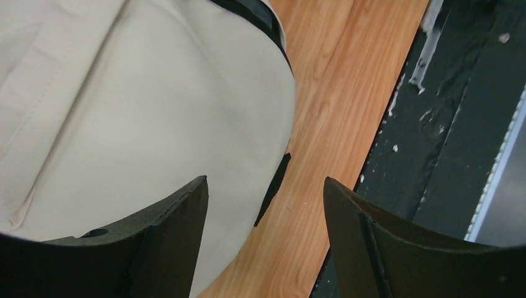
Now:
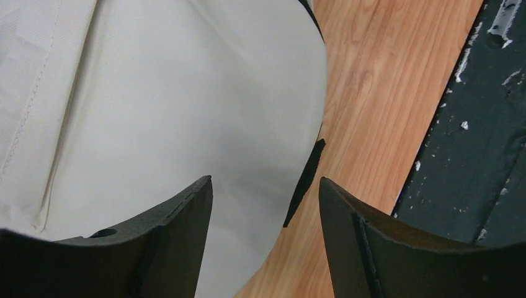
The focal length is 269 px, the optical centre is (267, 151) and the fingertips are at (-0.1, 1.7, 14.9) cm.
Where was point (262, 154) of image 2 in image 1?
[242, 160]
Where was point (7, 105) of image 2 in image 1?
[15, 103]
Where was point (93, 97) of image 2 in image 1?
[93, 104]
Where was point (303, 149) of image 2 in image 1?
[274, 159]
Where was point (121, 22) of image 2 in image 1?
[129, 45]
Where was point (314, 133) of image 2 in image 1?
[284, 146]
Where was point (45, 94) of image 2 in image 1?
[52, 97]
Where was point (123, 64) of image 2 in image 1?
[126, 79]
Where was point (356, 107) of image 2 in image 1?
[315, 129]
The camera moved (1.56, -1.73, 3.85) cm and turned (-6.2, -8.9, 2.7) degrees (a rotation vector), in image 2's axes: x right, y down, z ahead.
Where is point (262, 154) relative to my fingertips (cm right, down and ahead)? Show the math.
Same point in image 1: (242, 160)
Lens distortion: small
Without the rotation = (242, 160) rotated by (6.2, 8.9, -2.7) degrees = (284, 131)
Parallax in y = 131 − 154 = -23 px
Pixels from centre = 131 − 151 = -20 px
Depth = (focal length × move down − pixels from centre × move ahead) / parallax = (269 × (-1.73) − (-20) × 3.85) / (-23) = (-465.37 − (-77)) / (-23) = -388.37 / (-23) = 16.9 cm
Right of the camera = (x − centre x) × depth / focal length = (262 − 267) × 16.9 / 269 = -0.3 cm
Down from the camera = (y − centre y) × depth / focal length = (154 − 151) × 16.9 / 269 = 0.2 cm
Offset = (right, down, depth) − fingertips = (-0.3, 0.2, 16.9) − (-0.1, 1.7, 14.9) = (-0.2, -1.5, 2.0) cm
Between the fingers? no
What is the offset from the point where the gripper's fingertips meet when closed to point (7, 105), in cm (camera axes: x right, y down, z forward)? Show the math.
Same point in image 1: (15, 103)
Lens distortion: small
Without the rotation = (15, 103) rotated by (6.2, 8.9, -2.7) degrees = (77, 90)
Parallax in x = 77 − 7 = 70 px
Pixels from centre = 77 − 267 = -190 px
Depth = (focal length × move right − pixels from centre × move ahead) / parallax = (269 × 1.56 − (-190) × 3.85) / 70 = (419.64 − (-731.5)) / 70 = 1151.14 / 70 = 16.4 cm
Right of the camera ≈ -16.1 cm
Down from the camera ≈ -2.9 cm
Offset = (right, down, depth) − fingertips = (-16.1, -2.9, 16.4) − (-0.1, 1.7, 14.9) = (-16.0, -4.6, 1.5) cm
Between the fingers? no
